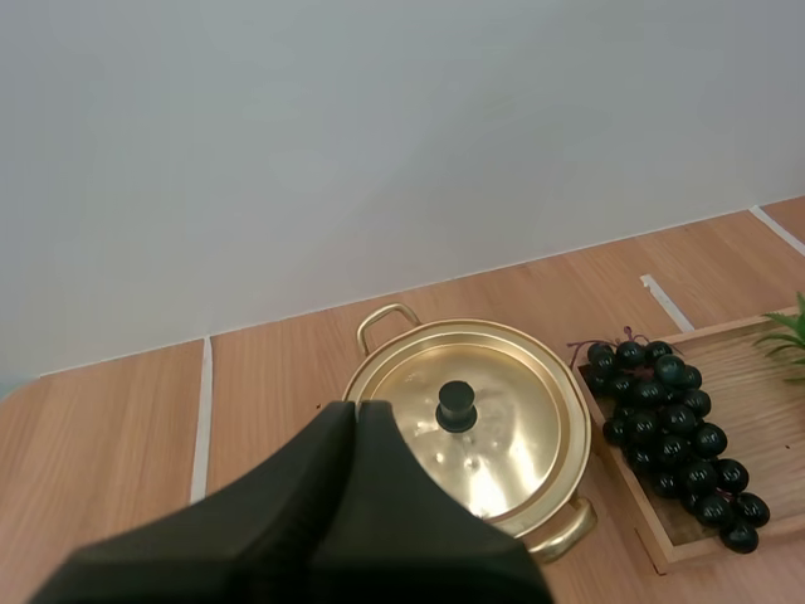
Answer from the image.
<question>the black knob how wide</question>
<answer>2.3cm.</answer>
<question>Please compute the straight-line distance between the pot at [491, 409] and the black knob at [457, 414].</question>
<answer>3.4cm.</answer>
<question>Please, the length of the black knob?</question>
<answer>3.3cm.</answer>
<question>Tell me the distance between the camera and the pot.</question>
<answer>33.1cm.</answer>
